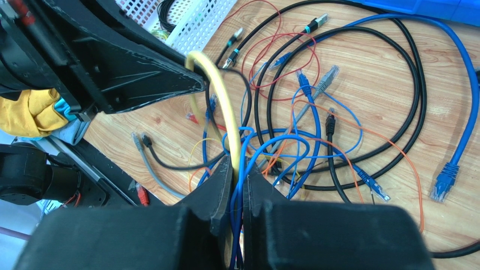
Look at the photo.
For alignment with the grey lead at column 147, row 163, the direction of travel is left.
Looking down the gripper's axis, the fingertips are behind the grey lead at column 147, row 163 by 15.4 cm.
